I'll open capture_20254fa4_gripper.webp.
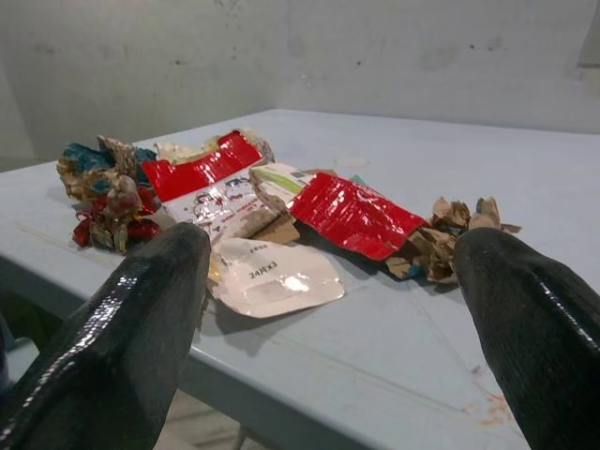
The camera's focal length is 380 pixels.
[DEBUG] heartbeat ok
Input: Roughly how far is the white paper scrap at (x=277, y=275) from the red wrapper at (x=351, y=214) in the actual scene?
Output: 8.9 centimeters
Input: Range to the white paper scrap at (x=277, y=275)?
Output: 26.1 centimeters
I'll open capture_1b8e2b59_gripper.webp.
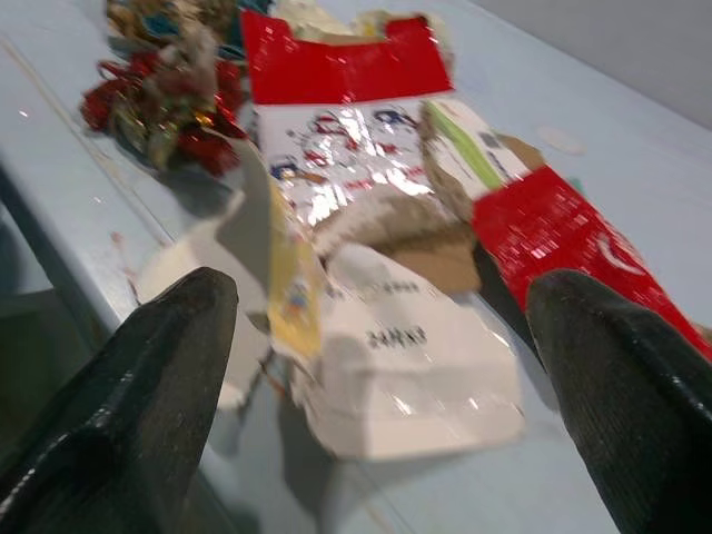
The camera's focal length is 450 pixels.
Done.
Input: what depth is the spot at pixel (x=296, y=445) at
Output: 13.7 centimeters
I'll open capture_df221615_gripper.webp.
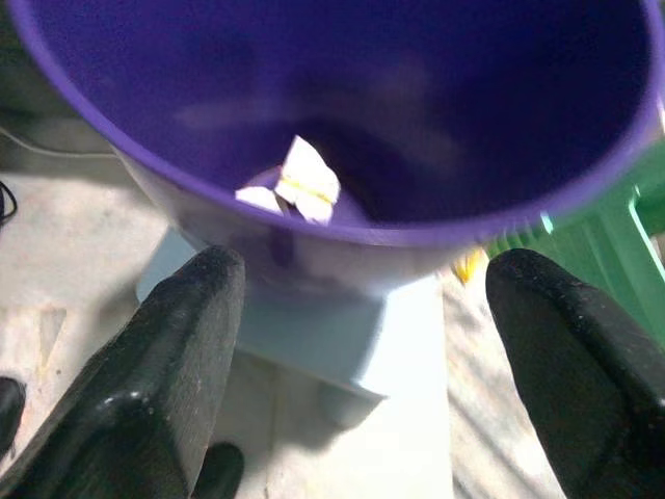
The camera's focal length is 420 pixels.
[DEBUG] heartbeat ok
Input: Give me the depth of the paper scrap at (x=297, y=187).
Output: 43.6 centimeters
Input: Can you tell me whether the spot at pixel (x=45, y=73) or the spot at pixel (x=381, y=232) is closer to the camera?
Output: the spot at pixel (x=381, y=232)
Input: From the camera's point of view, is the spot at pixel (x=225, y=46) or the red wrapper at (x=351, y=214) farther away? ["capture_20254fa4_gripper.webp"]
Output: the spot at pixel (x=225, y=46)
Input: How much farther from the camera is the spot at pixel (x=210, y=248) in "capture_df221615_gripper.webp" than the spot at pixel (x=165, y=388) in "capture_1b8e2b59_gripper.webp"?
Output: 4.0 centimeters
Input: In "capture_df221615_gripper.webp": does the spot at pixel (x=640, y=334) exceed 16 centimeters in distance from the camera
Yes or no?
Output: no
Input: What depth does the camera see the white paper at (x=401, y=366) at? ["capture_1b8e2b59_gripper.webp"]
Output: 15.3 centimeters
